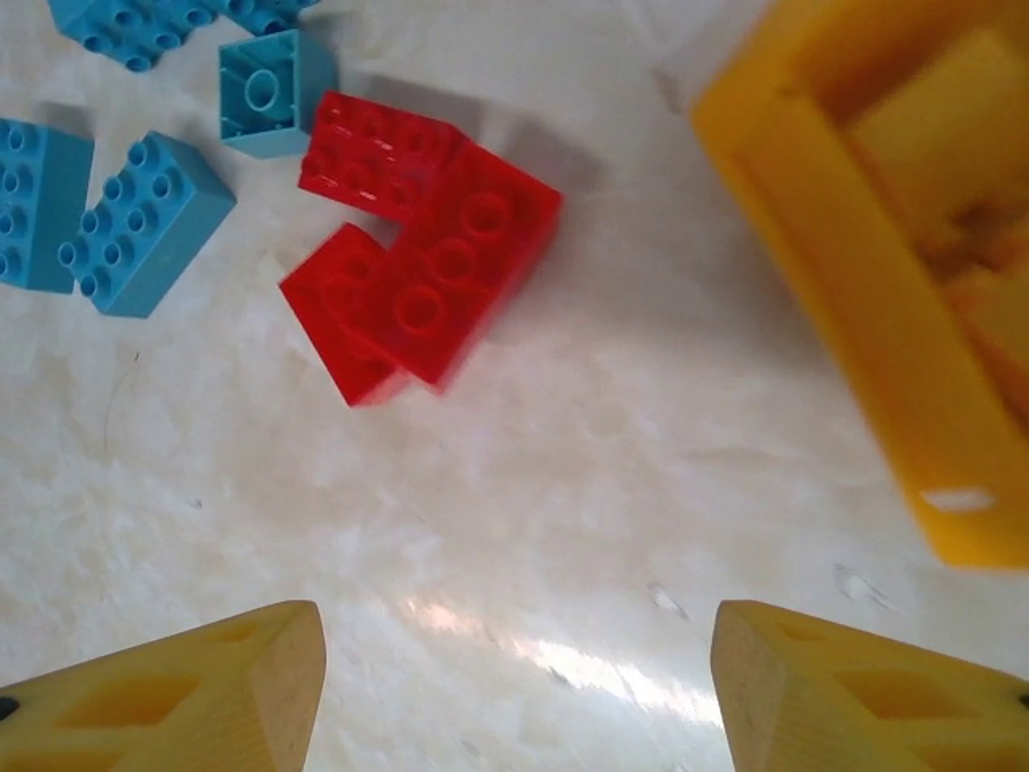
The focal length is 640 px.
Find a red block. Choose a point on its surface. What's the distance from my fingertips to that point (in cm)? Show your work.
Where the fingertips would meet: at (518, 631), depth ≈ 9.3 cm
Red block: at (377, 156), depth ≈ 19.1 cm
Ahead = object depth - fingertip depth = 19.1 - 9.3 = 9.8 cm
Right of the fingertips ≈ -4.2 cm
Down from the fingertips ≈ -10.7 cm
Straight-line distance = √(ahead² + right² + down²) = √(9.8² + (-4.2)² + (-10.7)²) = 15.1 cm
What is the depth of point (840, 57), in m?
0.126
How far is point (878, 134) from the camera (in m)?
0.133
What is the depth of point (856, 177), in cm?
12.5
